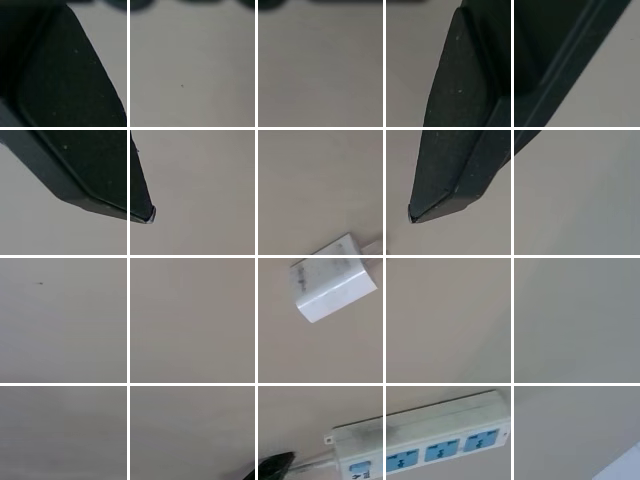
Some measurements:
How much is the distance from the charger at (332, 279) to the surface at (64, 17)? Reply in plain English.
The 3D distance between the charger at (332, 279) and the surface at (64, 17) comes to 0.17 meters.
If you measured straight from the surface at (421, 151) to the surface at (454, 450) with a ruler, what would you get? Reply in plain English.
The distance from the surface at (421, 151) to the surface at (454, 450) is 0.37 meters.
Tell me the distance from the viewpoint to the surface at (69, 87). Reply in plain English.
The picture puts the surface at (69, 87) at a depth of 0.07 meters.
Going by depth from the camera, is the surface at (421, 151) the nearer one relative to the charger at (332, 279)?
yes
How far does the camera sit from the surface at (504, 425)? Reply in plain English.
The surface at (504, 425) is at a depth of 0.36 meters.
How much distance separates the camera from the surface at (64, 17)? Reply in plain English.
The camera is separated from the surface at (64, 17) by 0.07 meters.
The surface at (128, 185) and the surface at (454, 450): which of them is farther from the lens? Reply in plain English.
Checking the surface at (128, 185) against the surface at (454, 450), the farther from the camera turns out to be the surface at (454, 450).
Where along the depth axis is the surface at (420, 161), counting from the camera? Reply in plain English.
The surface at (420, 161) appears at a camera distance of 0.09 meters.
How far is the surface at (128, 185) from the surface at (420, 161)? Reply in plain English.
The distance separating the surface at (128, 185) and the surface at (420, 161) is roughly 0.07 meters.
